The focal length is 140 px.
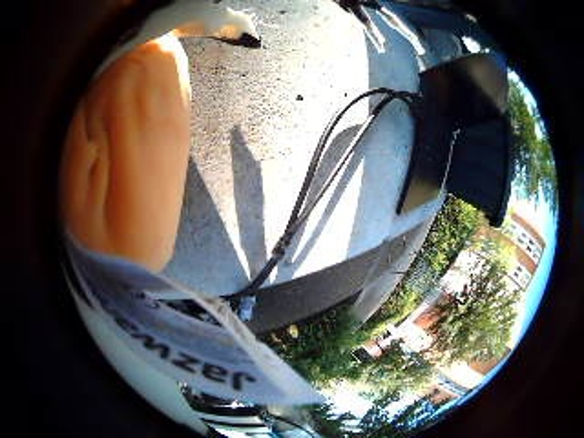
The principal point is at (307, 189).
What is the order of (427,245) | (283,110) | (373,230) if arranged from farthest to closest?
(427,245) > (373,230) > (283,110)

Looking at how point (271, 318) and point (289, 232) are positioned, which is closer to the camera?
point (289, 232)

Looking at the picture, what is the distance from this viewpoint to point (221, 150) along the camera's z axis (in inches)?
2.92

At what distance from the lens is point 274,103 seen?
3.02 inches

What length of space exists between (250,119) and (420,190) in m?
0.30

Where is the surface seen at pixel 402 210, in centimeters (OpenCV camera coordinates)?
(16.9, 1.5, 20.6)

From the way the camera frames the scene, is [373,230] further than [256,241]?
Yes

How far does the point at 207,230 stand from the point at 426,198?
40.6cm

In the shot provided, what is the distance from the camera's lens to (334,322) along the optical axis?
4.546 feet

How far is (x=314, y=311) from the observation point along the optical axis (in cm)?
130.8

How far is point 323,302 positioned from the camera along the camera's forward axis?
130.0 cm

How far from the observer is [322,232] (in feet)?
0.48

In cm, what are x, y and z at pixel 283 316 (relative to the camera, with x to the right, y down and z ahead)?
(-20.6, 111.8, 108.3)

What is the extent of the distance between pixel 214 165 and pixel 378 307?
5.47 metres

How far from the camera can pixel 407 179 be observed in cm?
18.8

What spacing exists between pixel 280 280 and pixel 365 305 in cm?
342.0

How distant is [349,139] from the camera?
114 mm

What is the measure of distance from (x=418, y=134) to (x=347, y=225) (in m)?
0.18

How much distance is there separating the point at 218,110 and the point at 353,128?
0.354 ft

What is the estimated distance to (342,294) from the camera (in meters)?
1.44

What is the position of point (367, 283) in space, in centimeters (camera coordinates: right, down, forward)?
(92.0, 119.7, 171.8)

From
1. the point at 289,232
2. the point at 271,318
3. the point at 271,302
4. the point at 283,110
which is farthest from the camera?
the point at 271,318
